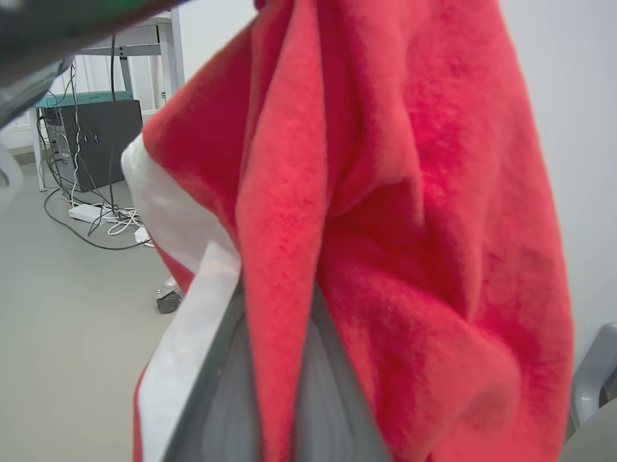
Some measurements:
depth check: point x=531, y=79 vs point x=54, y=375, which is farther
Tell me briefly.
Between point x=531, y=79 and point x=54, y=375, the greater distance from the camera belongs to point x=54, y=375.
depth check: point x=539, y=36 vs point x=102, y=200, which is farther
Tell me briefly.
Between point x=539, y=36 and point x=102, y=200, the greater distance from the camera belongs to point x=102, y=200.
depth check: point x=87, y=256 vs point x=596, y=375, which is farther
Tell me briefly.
Between point x=87, y=256 and point x=596, y=375, the greater distance from the camera belongs to point x=87, y=256.
